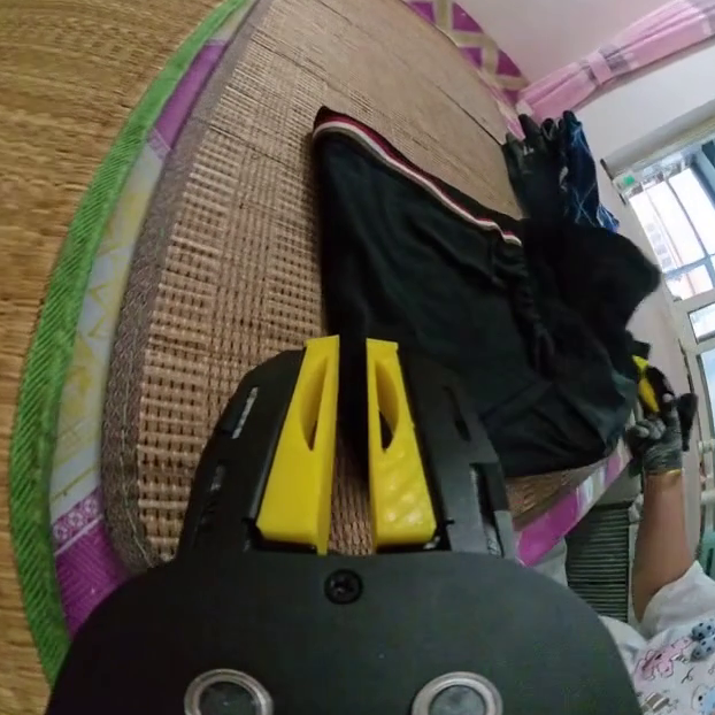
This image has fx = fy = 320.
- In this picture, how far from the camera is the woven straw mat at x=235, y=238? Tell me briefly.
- I'd say 15.7 centimeters.
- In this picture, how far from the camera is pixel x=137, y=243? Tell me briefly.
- I'd say 12.3 centimeters.
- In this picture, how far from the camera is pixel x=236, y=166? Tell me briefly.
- I'd say 16.7 centimeters.
